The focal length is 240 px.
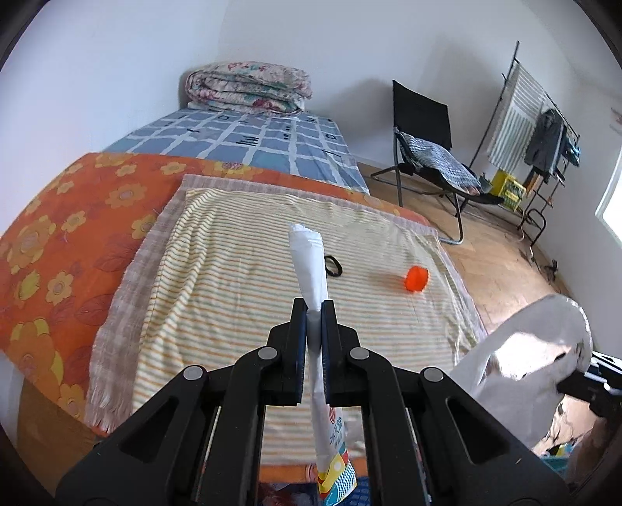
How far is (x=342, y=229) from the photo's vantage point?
0.477m

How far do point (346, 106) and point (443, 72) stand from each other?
2.953 feet

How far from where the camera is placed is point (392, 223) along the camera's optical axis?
563 mm

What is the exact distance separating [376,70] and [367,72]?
2.97 inches

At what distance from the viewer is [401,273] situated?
0.430m

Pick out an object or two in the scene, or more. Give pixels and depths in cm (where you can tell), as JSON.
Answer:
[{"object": "orange bottle cap", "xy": [416, 278], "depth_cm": 38.7}, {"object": "bag", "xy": [521, 362]}, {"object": "flat white snack packet", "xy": [309, 257], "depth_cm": 11.5}, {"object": "striped towel", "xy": [233, 273], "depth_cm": 32.6}, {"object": "folded quilt", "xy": [249, 88], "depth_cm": 109.9}, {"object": "black hair tie", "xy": [333, 266]}]

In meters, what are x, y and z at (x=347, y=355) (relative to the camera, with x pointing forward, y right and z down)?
(0.077, 0.012, 0.038)

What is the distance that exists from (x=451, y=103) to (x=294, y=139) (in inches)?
59.57

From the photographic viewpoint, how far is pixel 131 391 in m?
0.161

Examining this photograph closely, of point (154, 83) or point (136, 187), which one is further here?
point (154, 83)

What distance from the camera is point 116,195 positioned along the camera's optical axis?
387 millimetres

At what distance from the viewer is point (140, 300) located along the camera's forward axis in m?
0.248

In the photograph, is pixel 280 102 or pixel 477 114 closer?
pixel 280 102

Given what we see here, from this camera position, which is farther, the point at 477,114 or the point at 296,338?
the point at 477,114

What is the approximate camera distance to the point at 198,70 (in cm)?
95.2

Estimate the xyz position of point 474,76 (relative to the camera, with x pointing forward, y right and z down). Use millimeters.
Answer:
(1269, 1365, -1426)

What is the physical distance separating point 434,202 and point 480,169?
1.919 ft

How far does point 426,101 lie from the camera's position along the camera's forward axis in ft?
4.670
